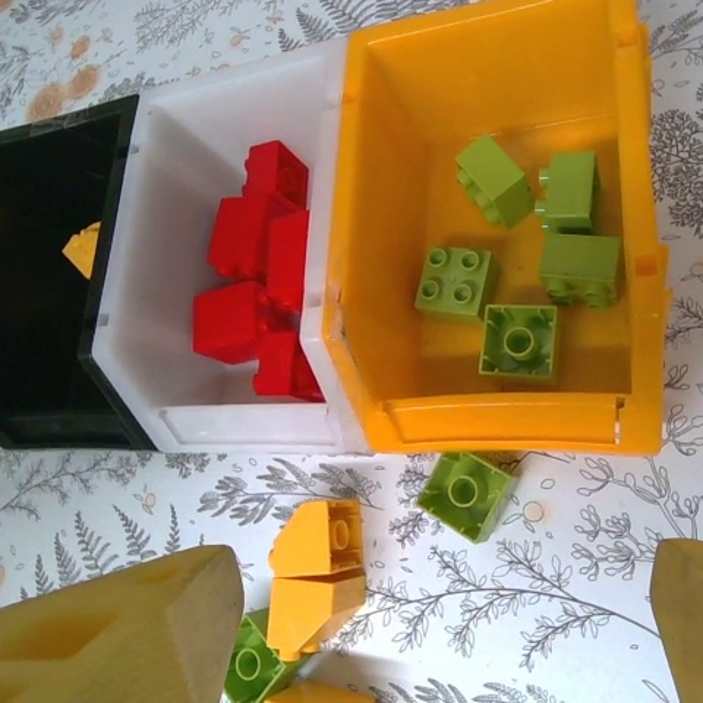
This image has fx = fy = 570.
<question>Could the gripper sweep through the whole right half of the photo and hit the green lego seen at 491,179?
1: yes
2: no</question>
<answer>1: yes</answer>
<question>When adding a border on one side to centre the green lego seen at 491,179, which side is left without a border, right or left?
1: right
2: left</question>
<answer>2: left</answer>
